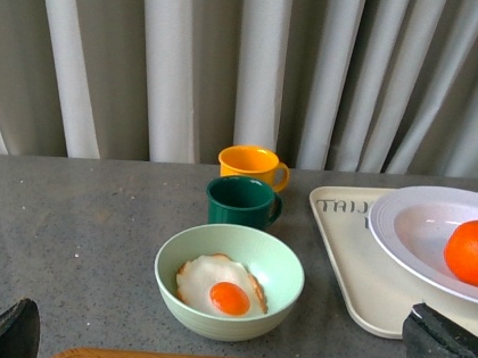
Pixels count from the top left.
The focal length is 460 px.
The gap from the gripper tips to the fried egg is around 32.3 centimeters.
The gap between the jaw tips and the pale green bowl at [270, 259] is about 34.9 centimeters.
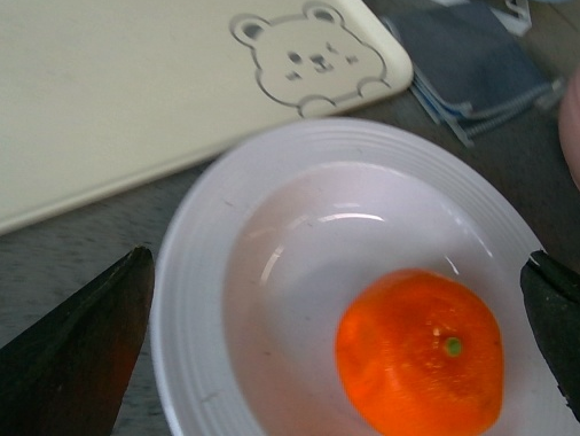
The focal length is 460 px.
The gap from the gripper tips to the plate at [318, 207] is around 16.0 centimeters.
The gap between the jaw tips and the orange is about 9.9 centimeters.
